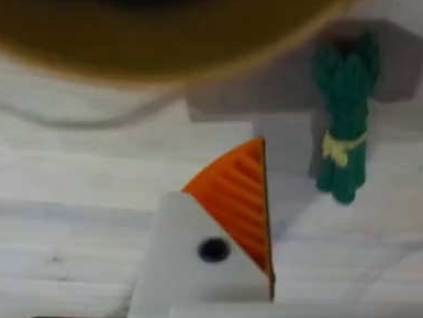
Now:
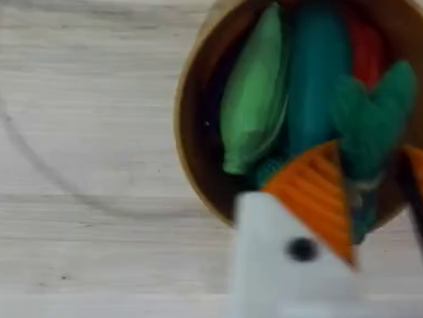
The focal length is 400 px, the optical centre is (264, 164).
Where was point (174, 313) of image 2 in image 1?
[28, 139]
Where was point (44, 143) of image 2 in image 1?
out of view
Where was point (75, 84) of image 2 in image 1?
out of view
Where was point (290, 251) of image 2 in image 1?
on the gripper
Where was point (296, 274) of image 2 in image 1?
on the gripper
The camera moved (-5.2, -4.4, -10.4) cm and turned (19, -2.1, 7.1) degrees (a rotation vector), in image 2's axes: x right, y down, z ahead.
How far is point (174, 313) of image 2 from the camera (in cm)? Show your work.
Same point in image 1: (28, 139)
Lens distortion: small
With the camera's turn undone = (28, 139) rotated by (-19, 2.1, -7.1) degrees = (44, 303)
Disparity in x = 44 - 174 = -130 px
Pixels from centre = 44 - 264 = -220 px
Depth = (focal length * move right - pixels from centre * move ahead) / disparity = (400 * (-5.2) - (-220) * (-10.4)) / (-130) = (-2080 - 2288) / (-130) = -4368 / (-130) = 33.6 cm
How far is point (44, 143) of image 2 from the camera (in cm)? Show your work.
Same point in image 1: out of view, so can't triangulate
Depth: about 29.2 cm
